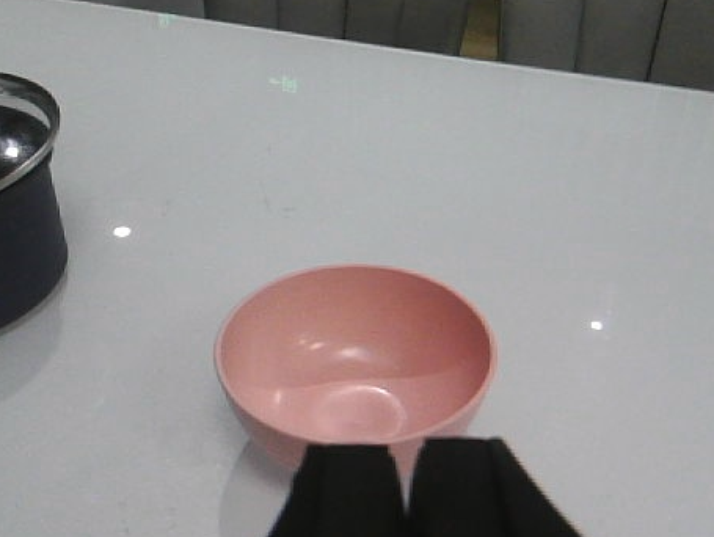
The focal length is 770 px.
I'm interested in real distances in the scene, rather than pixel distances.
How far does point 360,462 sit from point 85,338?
1.260 ft

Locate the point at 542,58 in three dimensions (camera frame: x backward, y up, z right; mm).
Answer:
(-1210, 327, 290)

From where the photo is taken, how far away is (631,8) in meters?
1.21

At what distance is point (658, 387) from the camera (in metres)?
0.43

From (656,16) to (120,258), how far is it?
3.292 ft

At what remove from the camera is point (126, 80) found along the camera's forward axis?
0.79m

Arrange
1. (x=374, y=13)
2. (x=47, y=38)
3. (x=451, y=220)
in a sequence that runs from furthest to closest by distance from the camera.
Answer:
(x=374, y=13) → (x=47, y=38) → (x=451, y=220)

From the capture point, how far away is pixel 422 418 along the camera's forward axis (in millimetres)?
390

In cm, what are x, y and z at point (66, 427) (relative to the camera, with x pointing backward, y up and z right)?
(-39.9, -8.1, -14.7)

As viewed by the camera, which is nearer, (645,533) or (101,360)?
(645,533)

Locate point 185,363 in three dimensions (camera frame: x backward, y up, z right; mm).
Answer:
(-440, -54, -96)

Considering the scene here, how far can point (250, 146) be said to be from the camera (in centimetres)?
67.6

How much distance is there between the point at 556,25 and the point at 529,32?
0.157ft

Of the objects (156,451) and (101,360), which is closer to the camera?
(156,451)

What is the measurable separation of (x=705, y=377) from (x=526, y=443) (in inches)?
4.93

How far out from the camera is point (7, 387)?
42.2 centimetres

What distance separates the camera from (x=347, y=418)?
1.292 feet

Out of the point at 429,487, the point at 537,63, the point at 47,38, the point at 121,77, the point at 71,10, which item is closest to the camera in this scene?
the point at 429,487

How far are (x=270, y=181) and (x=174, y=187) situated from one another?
7.4 cm

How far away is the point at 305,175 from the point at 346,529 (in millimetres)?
556

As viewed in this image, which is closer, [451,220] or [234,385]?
[234,385]

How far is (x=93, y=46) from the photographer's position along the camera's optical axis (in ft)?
2.87

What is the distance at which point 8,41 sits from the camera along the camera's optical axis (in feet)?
2.88
